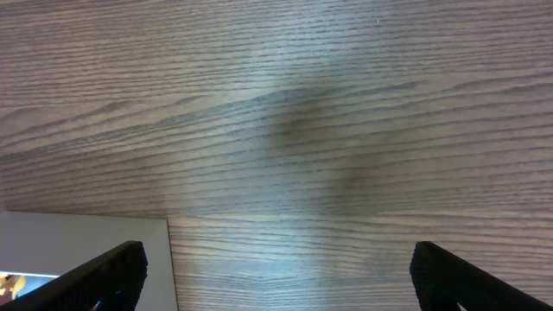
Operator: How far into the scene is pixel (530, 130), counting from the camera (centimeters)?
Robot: 23
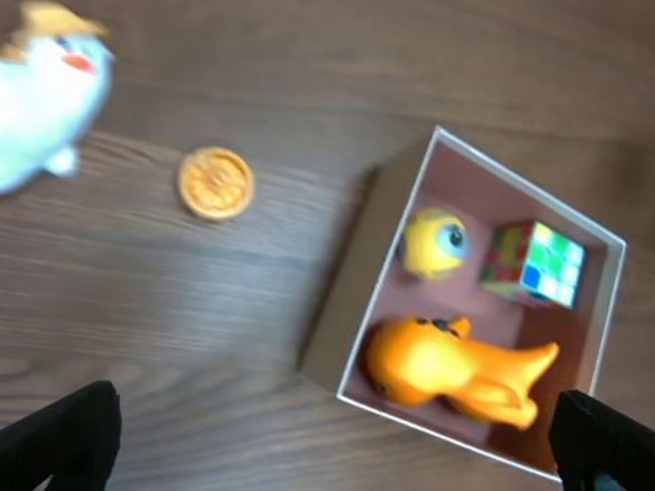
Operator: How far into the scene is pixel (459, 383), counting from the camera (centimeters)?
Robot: 32
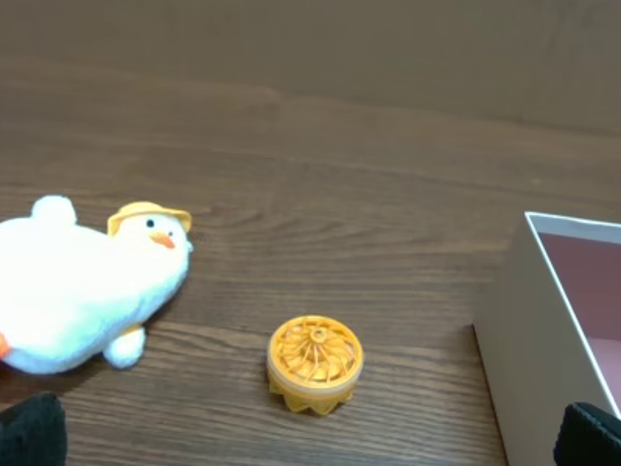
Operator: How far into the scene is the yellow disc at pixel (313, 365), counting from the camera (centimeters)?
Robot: 26
